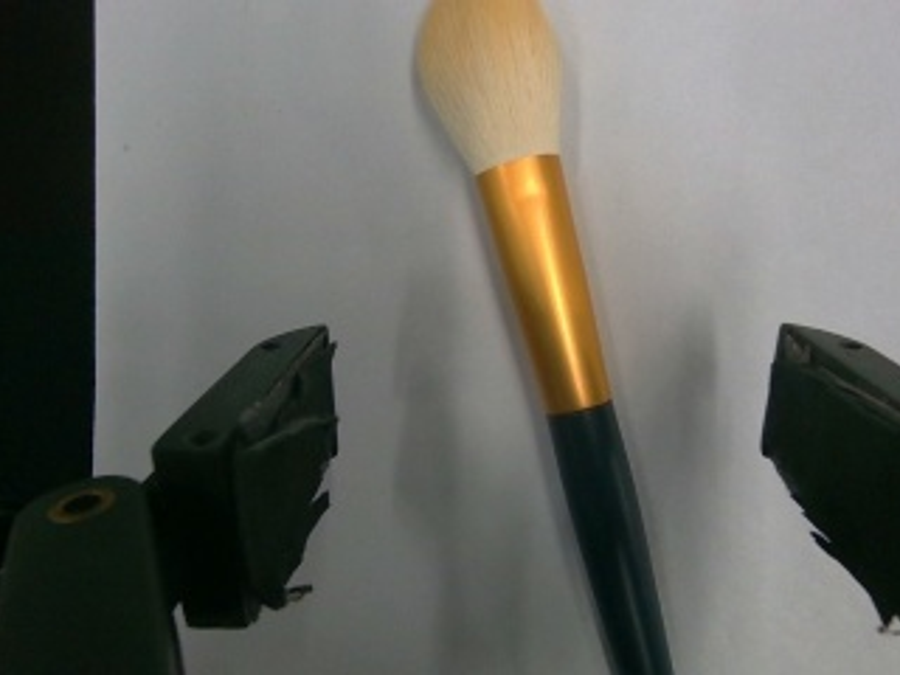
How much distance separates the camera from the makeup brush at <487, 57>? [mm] 113 mm
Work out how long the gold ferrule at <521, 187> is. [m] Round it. 0.05 m
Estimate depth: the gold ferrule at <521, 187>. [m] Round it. 0.11 m
